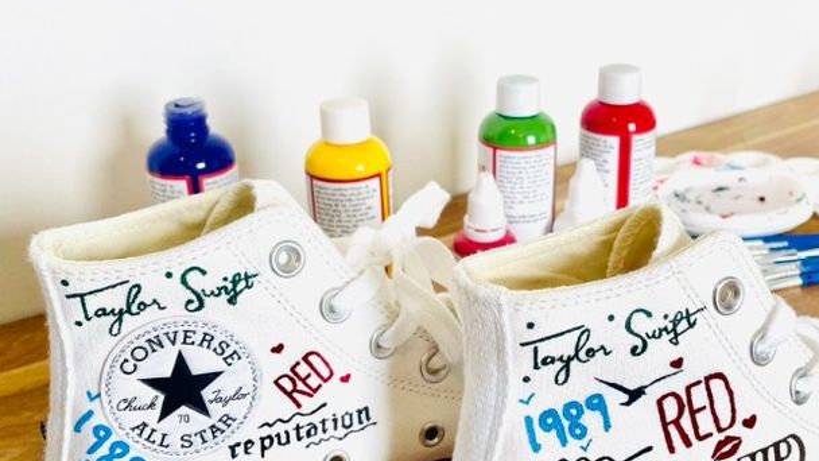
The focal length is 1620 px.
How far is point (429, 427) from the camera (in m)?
0.569
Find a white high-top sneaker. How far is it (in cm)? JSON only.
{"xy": [237, 405], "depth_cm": 53.0}
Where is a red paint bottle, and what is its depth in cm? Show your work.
Pixel: (620, 136)
Edge pixels: (613, 65), (627, 205)
Size in pixels = sqrt((627 - 613)**2 + (205 - 65)**2) = 141 px
Physical size ~ 6.5 cm
Depth = focal length * physical size / size in pixels = 1620 * 6.5 / 141 = 74.7 cm
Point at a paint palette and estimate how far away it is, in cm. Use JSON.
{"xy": [753, 190], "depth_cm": 80.5}
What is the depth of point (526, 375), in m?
0.498
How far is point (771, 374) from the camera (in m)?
0.517
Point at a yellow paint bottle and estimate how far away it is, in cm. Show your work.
Pixel: (348, 170)
Edge pixels: (345, 97), (349, 235)
Size in pixels = sqrt((349 - 345)**2 + (235 - 97)**2) = 138 px
Physical size ~ 5.8 cm
Depth = focal length * physical size / size in pixels = 1620 * 5.8 / 138 = 68.1 cm
